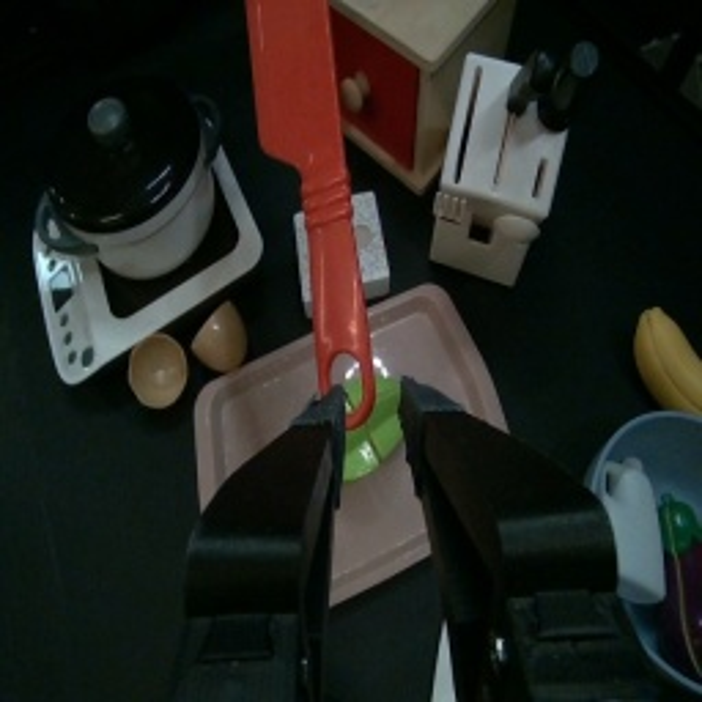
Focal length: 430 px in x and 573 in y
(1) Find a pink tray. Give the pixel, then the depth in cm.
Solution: [256, 420], 33.5 cm
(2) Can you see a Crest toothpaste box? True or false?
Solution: False
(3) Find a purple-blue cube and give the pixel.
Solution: Can't see any purple-blue cube
